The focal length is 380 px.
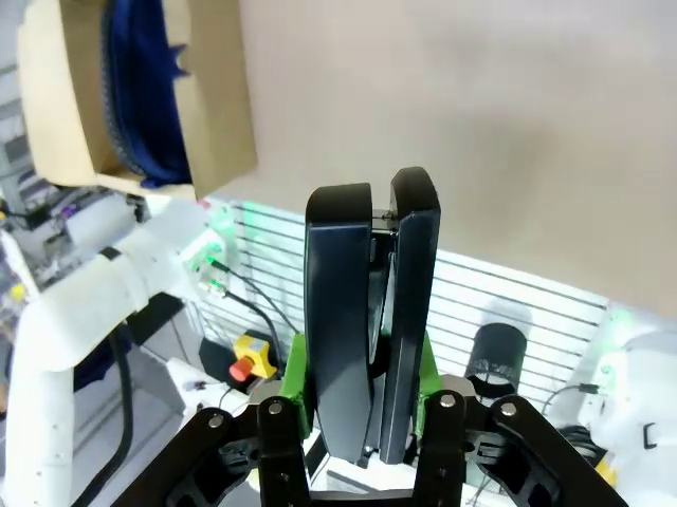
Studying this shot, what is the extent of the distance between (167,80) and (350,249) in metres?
0.237

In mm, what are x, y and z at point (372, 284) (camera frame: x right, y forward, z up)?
(10, 112, -7)

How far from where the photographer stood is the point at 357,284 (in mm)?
106

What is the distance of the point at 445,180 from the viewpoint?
0.289 m

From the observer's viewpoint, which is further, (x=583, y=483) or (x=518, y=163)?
(x=518, y=163)

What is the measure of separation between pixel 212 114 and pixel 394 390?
10.12 inches

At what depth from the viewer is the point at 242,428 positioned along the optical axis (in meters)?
0.110

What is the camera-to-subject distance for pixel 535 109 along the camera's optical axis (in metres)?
0.230

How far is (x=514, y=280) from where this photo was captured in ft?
1.564

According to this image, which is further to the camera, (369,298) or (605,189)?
(605,189)

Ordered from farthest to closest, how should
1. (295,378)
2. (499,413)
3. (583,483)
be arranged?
(295,378), (499,413), (583,483)

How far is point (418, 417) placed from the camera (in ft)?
0.385

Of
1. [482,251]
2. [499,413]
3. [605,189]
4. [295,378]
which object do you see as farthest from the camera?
[482,251]

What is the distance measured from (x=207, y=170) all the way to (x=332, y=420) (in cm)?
23.8

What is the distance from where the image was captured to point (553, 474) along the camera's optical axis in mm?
80

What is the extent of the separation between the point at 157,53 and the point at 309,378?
25.3cm

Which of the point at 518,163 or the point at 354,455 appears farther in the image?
the point at 518,163

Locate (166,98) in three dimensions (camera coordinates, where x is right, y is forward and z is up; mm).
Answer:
(-132, 258, 125)

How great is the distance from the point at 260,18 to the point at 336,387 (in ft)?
0.903

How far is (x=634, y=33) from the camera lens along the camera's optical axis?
0.544 feet

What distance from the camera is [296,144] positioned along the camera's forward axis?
317mm

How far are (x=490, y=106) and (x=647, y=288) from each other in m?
0.219

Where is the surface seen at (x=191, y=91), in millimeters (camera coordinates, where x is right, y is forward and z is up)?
(-110, 256, 128)
